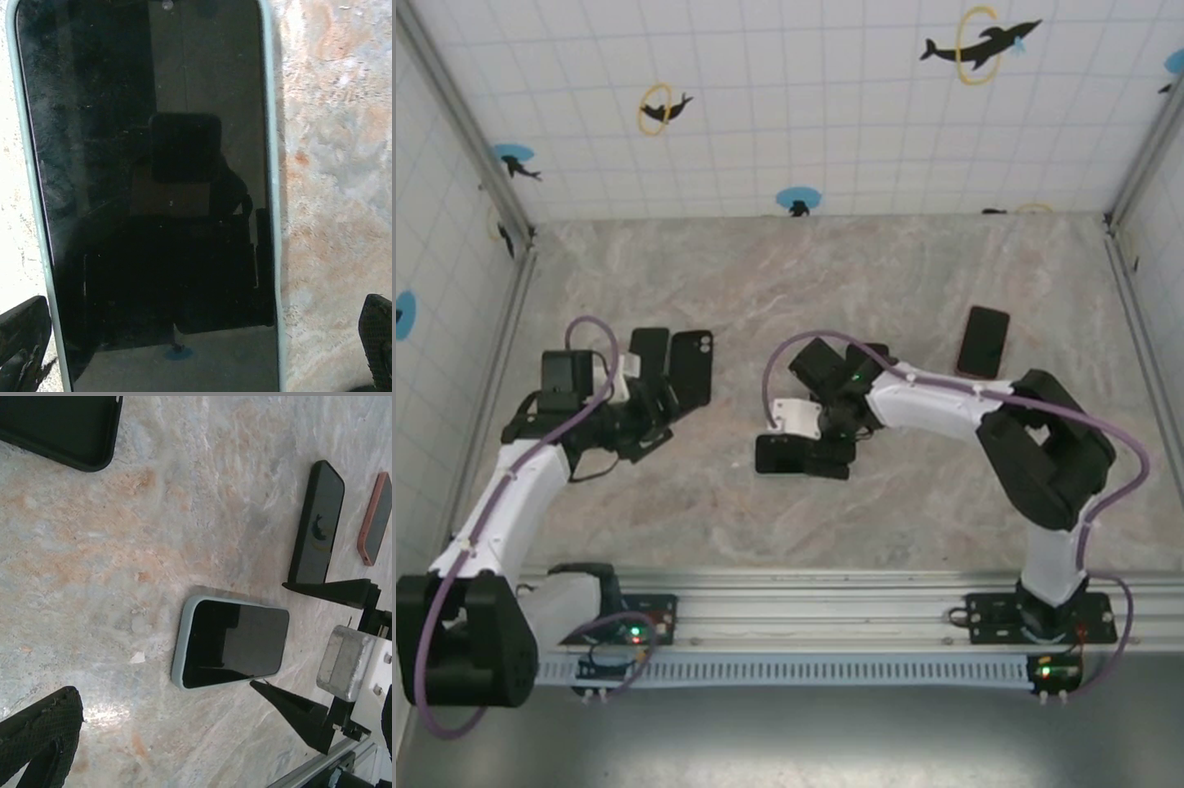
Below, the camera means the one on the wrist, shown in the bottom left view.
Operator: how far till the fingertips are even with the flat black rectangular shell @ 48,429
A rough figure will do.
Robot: 10 cm from the fingertips.
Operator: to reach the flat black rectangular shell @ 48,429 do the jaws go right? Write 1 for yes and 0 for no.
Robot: 0
